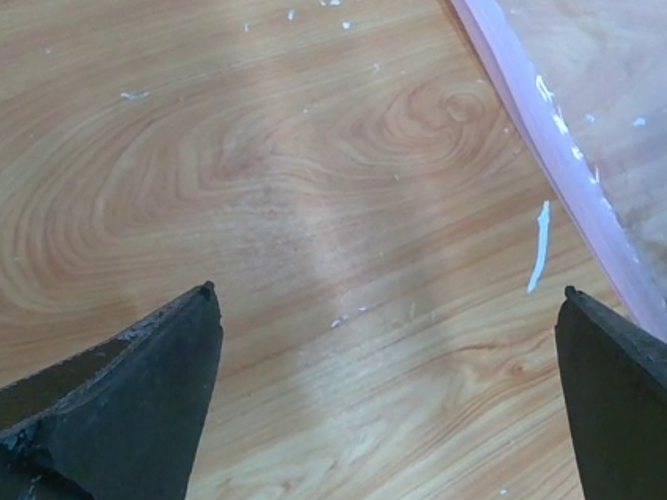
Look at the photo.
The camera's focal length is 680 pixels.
Looking at pixel (36, 442) and pixel (225, 436), the camera sits closer to pixel (36, 442).
Given pixel (644, 2) and pixel (395, 249), the farther one from the lens is pixel (644, 2).
The front-to-back separation from pixel (310, 113) back to pixel (540, 175) is 3.4 cm.
The camera sees pixel (475, 393) at a depth of 22.7 cm.
